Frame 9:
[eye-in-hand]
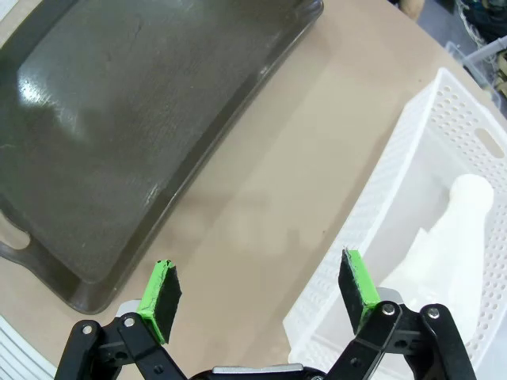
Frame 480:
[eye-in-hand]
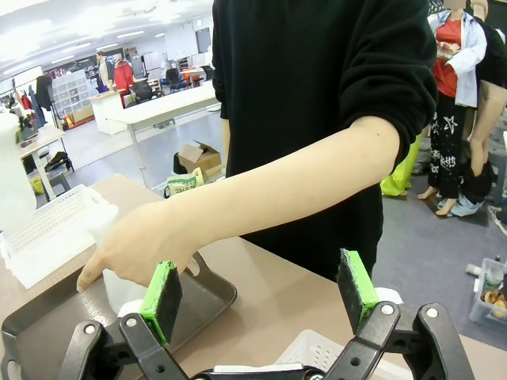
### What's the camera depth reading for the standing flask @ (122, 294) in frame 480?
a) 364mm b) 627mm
a

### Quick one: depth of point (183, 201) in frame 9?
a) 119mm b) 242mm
b

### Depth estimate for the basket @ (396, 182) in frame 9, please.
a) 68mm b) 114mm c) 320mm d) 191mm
d

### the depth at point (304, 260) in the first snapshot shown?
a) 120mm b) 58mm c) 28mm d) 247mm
d

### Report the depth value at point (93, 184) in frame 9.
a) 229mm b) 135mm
a

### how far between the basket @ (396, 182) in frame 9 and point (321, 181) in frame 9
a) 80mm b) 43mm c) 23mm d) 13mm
a

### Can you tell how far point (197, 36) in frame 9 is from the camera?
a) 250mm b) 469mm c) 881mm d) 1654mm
a

